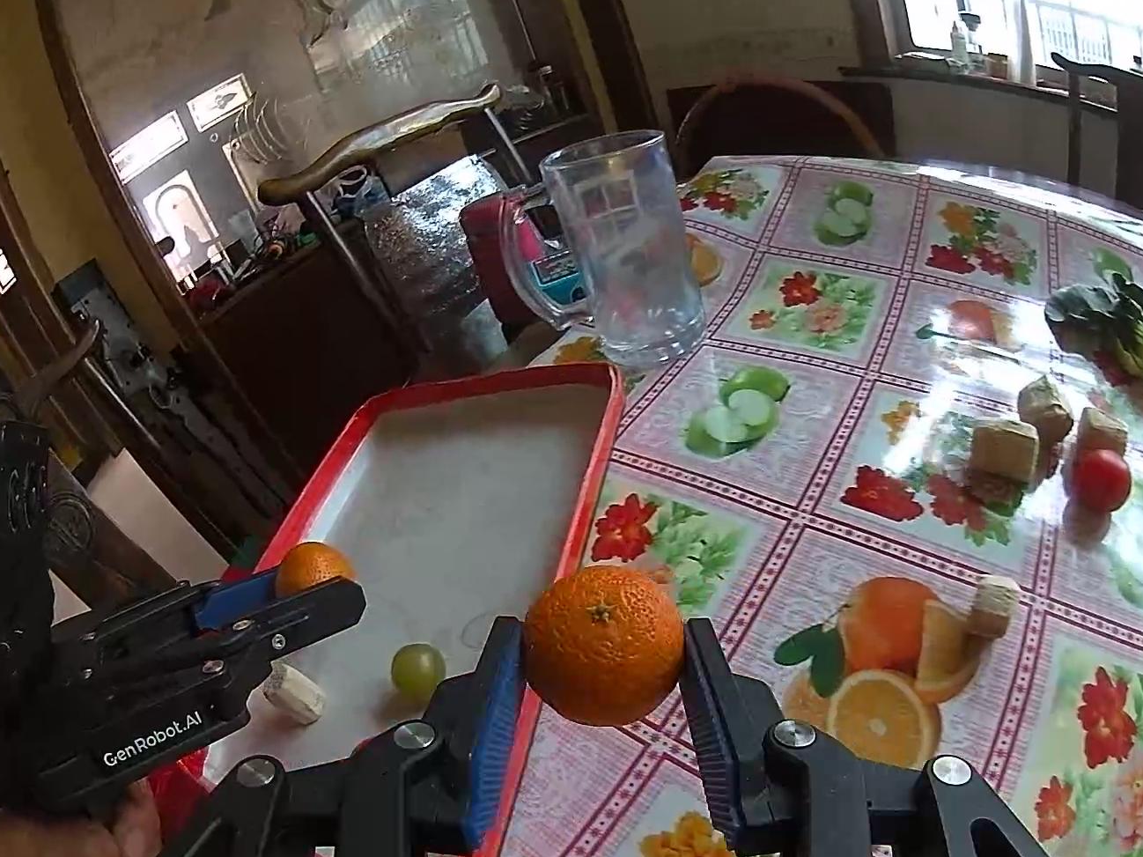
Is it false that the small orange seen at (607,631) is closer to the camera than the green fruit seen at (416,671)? no
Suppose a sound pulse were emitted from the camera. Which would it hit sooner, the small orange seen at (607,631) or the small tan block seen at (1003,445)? the small orange
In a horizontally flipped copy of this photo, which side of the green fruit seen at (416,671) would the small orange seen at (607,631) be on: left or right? left
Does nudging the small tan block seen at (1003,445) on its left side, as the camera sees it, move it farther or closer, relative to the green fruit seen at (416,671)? farther
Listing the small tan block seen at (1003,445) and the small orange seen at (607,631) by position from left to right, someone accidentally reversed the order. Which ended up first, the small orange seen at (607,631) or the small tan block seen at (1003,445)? the small tan block
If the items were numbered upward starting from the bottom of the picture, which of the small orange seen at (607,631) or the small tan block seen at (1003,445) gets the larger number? the small tan block
